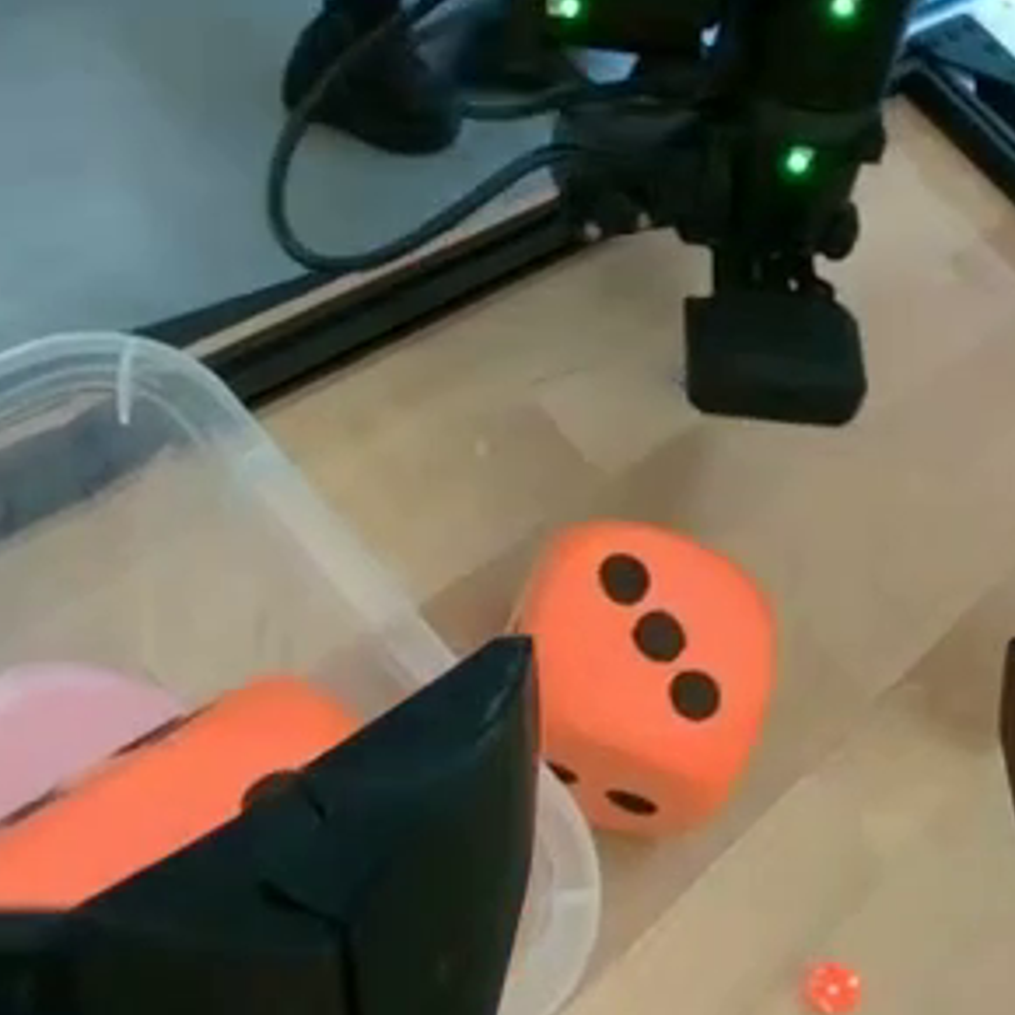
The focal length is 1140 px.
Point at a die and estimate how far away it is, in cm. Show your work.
Position in the image: (649, 621)
Edge pixels: (608, 828), (667, 533)
Apparent size = sqrt((667 - 608)^2 + (828 - 533)^2) = 301 px
Real size ≈ 10.2 cm
Distance from the camera = focal length * real size / apparent size = 1140 * 10.2 / 301 = 38.6 cm
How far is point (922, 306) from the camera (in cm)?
59.5
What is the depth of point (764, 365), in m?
0.383
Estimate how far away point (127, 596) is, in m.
0.379
